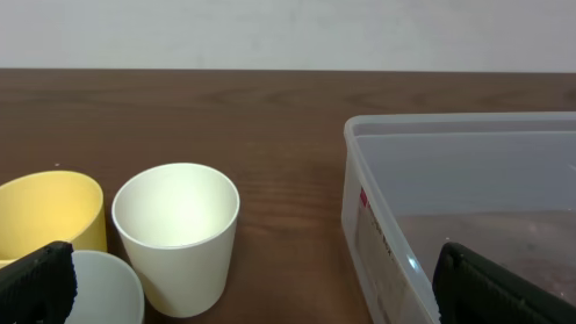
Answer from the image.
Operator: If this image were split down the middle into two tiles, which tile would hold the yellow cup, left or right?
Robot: left
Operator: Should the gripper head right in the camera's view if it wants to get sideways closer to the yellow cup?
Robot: no
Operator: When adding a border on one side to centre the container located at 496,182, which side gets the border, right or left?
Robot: right
